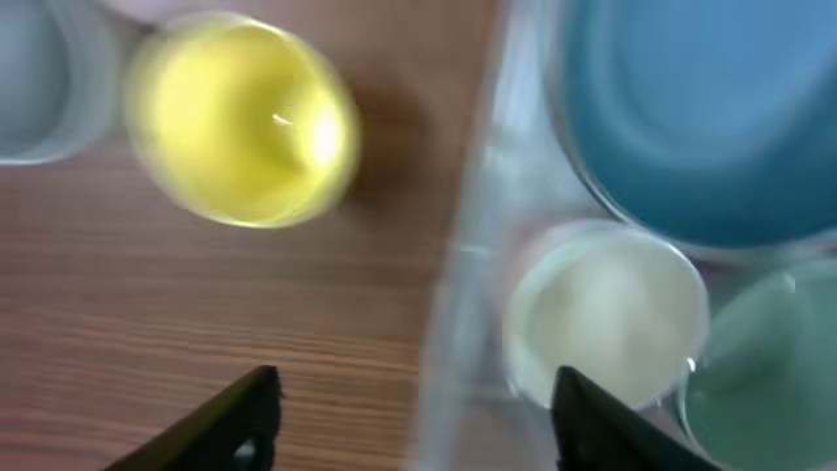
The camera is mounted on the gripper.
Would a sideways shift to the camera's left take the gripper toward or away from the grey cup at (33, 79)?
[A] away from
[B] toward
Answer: B
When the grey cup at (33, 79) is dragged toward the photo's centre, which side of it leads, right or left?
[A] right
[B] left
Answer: A
